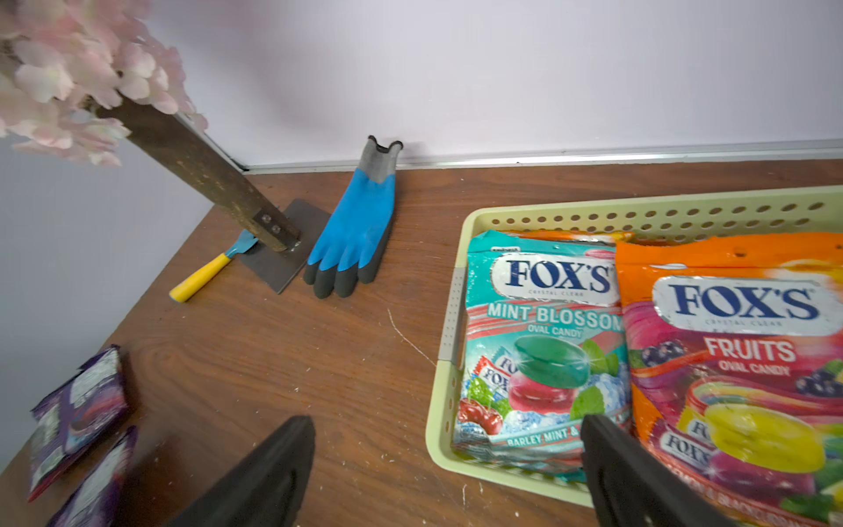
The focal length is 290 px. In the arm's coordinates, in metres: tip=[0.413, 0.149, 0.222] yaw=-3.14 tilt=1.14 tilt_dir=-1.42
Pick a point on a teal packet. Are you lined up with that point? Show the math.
Teal packet: pixel (542, 346)
Spot straight below the gripper: (496, 472)
Offset right in the picture ≈ 0.043 m
Offset up in the picture ≈ 0.071 m
Picture right, in the arm's axes = (cos(yaw), sin(yaw)) = (cos(-3.14), sin(-3.14)) = (-1.000, -0.002)
Picture up, in the arm's axes = (-sin(yaw), cos(yaw)) = (0.002, -1.000)
Move = offset right × picture right + offset up × picture up = 0.043 × (-1.000, -0.002) + 0.071 × (0.002, -1.000) = (-0.043, -0.071) m
New position = tip + move = (0.413, 0.149) + (-0.043, -0.071) = (0.370, 0.078) m
Length of the move = √((-0.043)² + (-0.071)²) = 0.083 m
Lined up (within 0.02 m)? 0.083 ≥ 0.02, so no
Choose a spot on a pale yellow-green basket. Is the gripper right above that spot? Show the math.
Pale yellow-green basket: pixel (439, 402)
Spot straight below the gripper: (496, 472)
Offset right in the picture ≈ -0.037 m
Offset up in the picture ≈ 0.042 m
Picture right, in the arm's axes = (cos(yaw), sin(yaw)) = (cos(-3.14), sin(-3.14)) = (-1.000, -0.002)
Picture up, in the arm's axes = (-sin(yaw), cos(yaw)) = (0.002, -1.000)
Move = offset right × picture right + offset up × picture up = -0.037 × (-1.000, -0.002) + 0.042 × (0.002, -1.000) = (0.037, -0.042) m
New position = tip + move = (0.413, 0.149) + (0.037, -0.042) = (0.450, 0.107) m
Length of the move = √(0.037² + (-0.042)²) = 0.056 m
Lined up (within 0.02 m)? 0.056 ≥ 0.02, so no
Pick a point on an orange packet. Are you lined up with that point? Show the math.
Orange packet: pixel (739, 346)
Spot straight below the gripper: (496, 472)
Offset right in the picture ≈ 0.157 m
Offset up in the picture ≈ 0.058 m
Picture right, in the arm's axes = (cos(yaw), sin(yaw)) = (cos(-3.14), sin(-3.14)) = (-1.000, -0.002)
Picture up, in the arm's axes = (-sin(yaw), cos(yaw)) = (0.002, -1.000)
Move = offset right × picture right + offset up × picture up = 0.157 × (-1.000, -0.002) + 0.058 × (0.002, -1.000) = (-0.157, -0.058) m
New position = tip + move = (0.413, 0.149) + (-0.157, -0.058) = (0.256, 0.091) m
Length of the move = √((-0.157)² + (-0.058)²) = 0.167 m
Lined up (within 0.02 m)? 0.167 ≥ 0.02, so no
